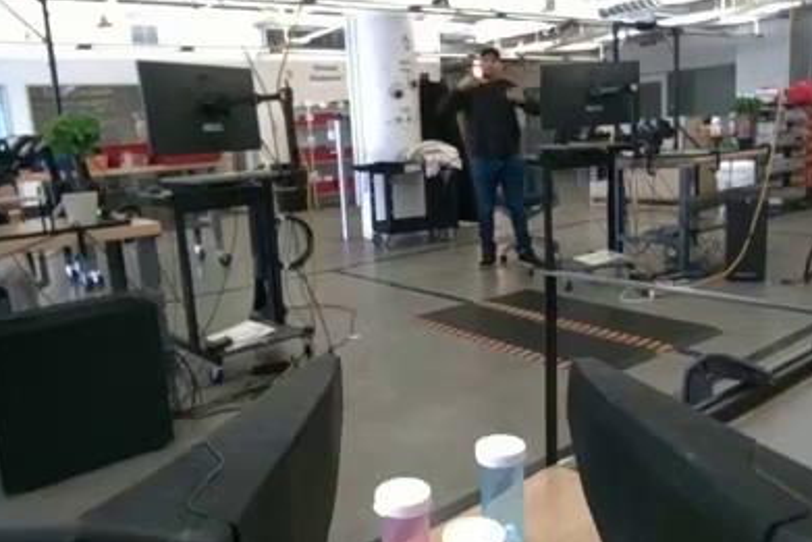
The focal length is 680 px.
Input: Using the wrist camera's axes, express the position of the white cap at (401, 499) relative to the blue bottle at (499, 449) as left/right, up/down and forward/back distances.
Output: Left 5cm, down 1cm and back 4cm.
Input: From the camera's viewpoint, is the gripper to the left of the pink bottle at (476, 534)? Write 1 for yes and 0 for no.
Output: 1
Input: Does a 33cm forward stroke of the gripper leave the fingertips short of the pink bottle at (476, 534)? Write 1 for yes and 0 for no.
Output: 0
